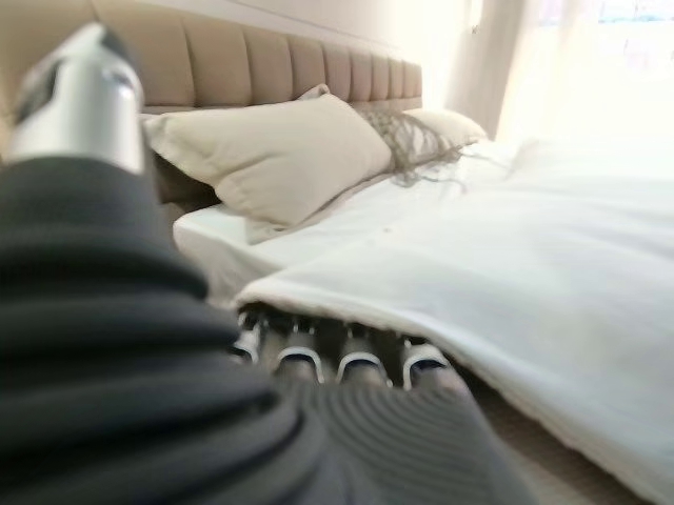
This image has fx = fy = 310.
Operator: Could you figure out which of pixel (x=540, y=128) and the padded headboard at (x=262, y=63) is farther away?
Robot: pixel (x=540, y=128)
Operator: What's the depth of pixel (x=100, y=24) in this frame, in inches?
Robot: around 23.1 inches
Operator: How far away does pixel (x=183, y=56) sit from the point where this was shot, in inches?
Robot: around 28.5 inches
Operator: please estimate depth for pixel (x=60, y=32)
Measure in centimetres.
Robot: around 53.7 centimetres
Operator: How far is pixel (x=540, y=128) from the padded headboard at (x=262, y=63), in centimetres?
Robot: around 296.3 centimetres
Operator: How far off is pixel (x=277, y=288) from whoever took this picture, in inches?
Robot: around 5.4 inches
